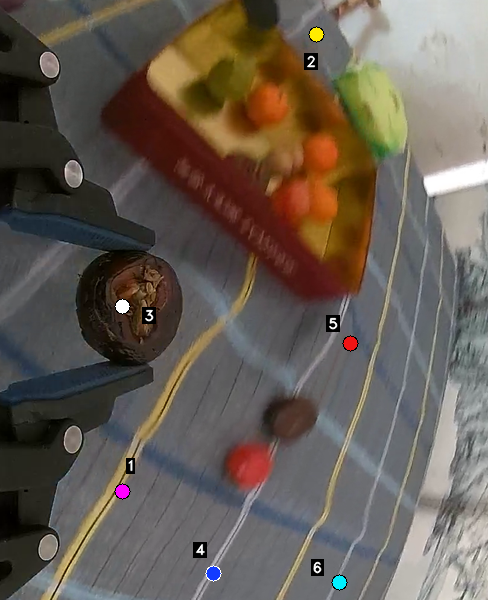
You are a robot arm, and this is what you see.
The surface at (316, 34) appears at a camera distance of 44.2 centimeters.
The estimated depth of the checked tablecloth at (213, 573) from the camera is 22.2 centimeters.
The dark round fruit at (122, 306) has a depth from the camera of 10.9 centimeters.
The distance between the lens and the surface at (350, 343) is 38.1 centimeters.
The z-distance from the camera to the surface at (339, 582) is 34.0 centimeters.
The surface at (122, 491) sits 18.6 centimeters from the camera.
